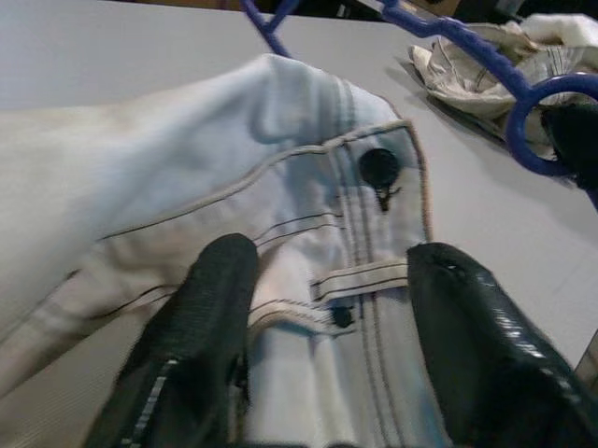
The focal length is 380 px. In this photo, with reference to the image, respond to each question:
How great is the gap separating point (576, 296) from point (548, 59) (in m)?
0.324

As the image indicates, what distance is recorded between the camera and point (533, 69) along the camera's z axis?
50.3cm

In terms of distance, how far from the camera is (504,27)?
22.84 inches

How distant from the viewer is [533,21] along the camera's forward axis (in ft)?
1.906

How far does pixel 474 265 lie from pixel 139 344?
0.065 metres

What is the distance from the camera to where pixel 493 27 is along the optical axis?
1.915 ft

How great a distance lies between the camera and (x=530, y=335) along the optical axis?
62 millimetres

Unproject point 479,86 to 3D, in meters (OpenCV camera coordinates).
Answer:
(0.278, -0.218, 0.592)

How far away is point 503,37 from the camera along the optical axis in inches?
22.83

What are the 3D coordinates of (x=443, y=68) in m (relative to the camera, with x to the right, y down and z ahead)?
(0.223, -0.248, 0.597)

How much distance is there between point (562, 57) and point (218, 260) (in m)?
0.592

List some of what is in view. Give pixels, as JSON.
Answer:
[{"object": "dark button", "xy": [379, 165]}]

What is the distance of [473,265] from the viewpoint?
0.078 metres

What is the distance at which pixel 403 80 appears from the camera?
63.9 cm
